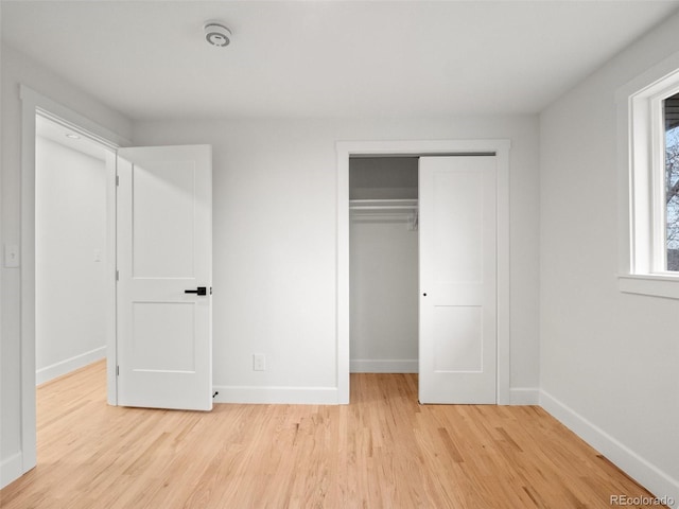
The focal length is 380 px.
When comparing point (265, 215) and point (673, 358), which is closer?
point (673, 358)

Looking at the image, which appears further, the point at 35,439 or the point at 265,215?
the point at 265,215

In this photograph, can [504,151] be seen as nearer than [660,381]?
No

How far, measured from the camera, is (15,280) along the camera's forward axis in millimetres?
2111

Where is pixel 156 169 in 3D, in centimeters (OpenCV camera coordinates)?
(-149, -69, 307)

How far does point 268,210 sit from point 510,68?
6.73 ft

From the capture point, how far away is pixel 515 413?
2994 millimetres

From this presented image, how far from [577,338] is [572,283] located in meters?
0.39

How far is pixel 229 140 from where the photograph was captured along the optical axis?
3260 millimetres

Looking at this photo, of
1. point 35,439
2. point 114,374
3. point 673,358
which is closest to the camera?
point 673,358

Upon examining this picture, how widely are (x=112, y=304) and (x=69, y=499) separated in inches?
61.7

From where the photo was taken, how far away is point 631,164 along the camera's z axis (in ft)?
7.03

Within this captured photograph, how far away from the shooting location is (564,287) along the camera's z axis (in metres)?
2.80

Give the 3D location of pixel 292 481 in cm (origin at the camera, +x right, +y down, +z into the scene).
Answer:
(-26, 124, 206)

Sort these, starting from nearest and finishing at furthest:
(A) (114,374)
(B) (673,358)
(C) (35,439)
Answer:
(B) (673,358)
(C) (35,439)
(A) (114,374)

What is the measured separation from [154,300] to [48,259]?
1759 mm

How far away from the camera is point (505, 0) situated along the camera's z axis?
5.70 feet

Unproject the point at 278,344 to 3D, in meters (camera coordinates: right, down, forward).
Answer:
(-0.52, 0.77, 3.24)

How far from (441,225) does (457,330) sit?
0.90m

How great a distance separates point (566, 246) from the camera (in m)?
2.79

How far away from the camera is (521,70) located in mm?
2414

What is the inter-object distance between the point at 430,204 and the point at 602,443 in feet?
6.59

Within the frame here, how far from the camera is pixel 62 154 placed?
405 cm
